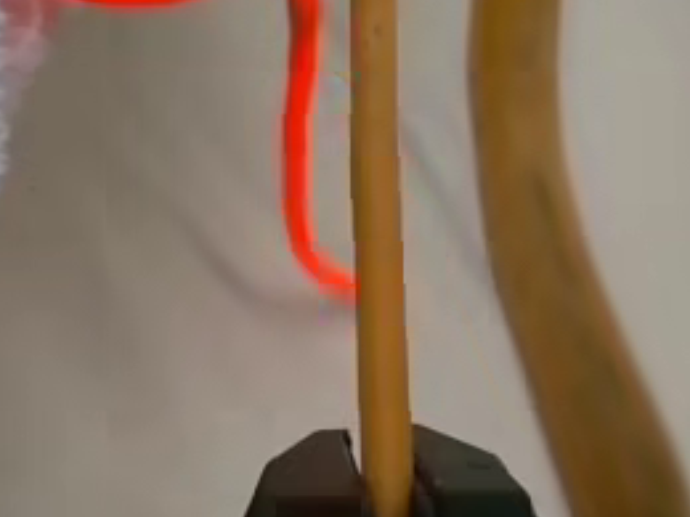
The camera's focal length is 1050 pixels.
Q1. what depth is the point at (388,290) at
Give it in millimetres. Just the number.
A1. 84

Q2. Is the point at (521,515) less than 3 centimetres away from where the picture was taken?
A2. No

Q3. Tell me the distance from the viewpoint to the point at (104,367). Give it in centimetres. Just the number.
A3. 18.6

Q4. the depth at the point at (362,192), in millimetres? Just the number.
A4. 88

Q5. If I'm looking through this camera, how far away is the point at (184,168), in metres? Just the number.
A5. 0.219

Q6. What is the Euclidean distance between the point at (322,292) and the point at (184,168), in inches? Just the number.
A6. 1.5

